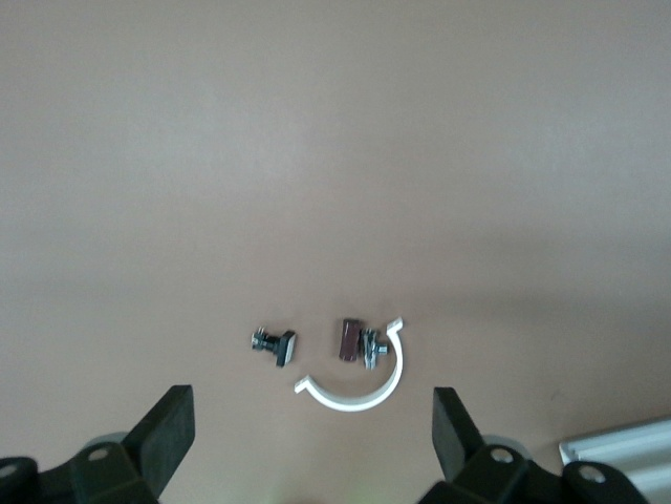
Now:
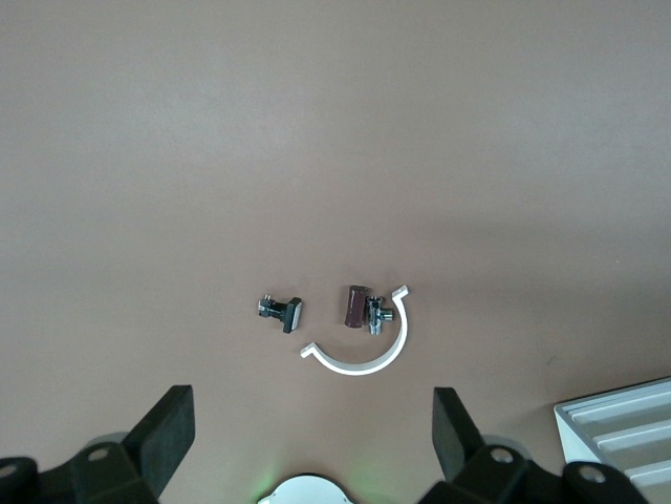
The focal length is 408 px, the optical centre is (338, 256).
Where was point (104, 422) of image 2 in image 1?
hidden
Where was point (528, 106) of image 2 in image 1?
[521, 137]
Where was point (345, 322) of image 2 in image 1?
[339, 356]
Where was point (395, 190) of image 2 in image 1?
[388, 222]
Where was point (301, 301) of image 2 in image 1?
[295, 334]
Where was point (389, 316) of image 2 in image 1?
[384, 350]
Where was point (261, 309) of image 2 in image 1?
[255, 341]
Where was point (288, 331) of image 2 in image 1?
[282, 364]
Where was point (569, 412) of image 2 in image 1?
[576, 450]
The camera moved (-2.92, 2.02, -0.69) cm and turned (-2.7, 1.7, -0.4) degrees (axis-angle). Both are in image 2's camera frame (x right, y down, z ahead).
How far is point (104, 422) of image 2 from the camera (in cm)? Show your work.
In image 1: hidden, so can't triangulate
Depth ≈ 71.2 cm
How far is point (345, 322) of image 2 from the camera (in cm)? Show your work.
In image 1: (339, 356)
Lens distortion: small
With the camera's turn undone = (339, 356) rotated by (2.7, -1.7, 0.4) degrees = (326, 336)
Shift in x = 326 − 345 = -19 px
Pixels from centre = 326 − 338 = -12 px
Depth = (focal length × move right − pixels from centre × move ahead) ÷ shift = (408 × (-2.92) − (-12) × (-0.69)) ÷ (-19) = (-1191.36 − 8.28) ÷ (-19) = -1199.64 ÷ (-19) = 63.1 cm
